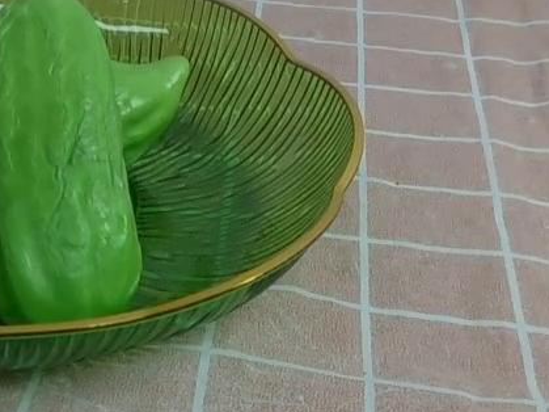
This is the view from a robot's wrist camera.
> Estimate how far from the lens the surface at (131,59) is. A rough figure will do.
About 19 in
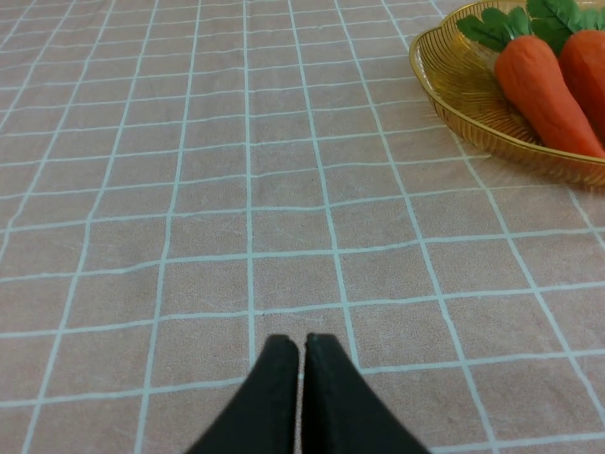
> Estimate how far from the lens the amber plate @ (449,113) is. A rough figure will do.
About 15 in
